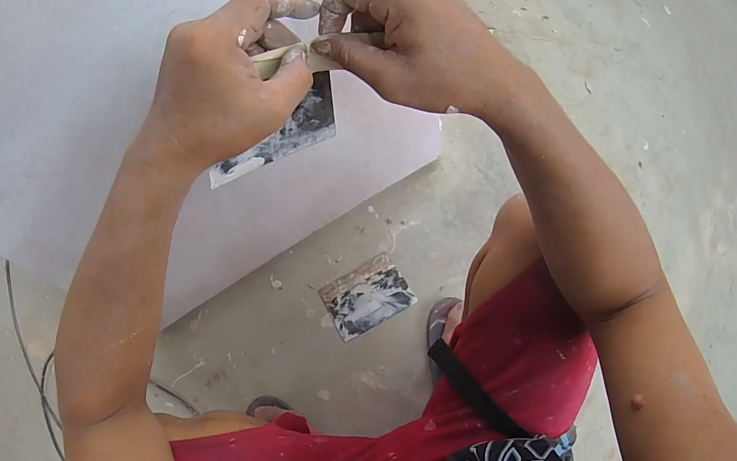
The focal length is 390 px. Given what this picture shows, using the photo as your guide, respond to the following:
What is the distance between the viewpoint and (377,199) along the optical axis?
652mm

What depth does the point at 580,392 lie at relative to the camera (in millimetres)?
355

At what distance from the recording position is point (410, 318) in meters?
0.631

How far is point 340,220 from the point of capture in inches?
25.33

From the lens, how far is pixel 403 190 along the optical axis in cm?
65.8

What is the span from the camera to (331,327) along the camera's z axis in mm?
618

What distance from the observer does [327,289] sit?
0.627 m

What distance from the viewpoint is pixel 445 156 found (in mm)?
677
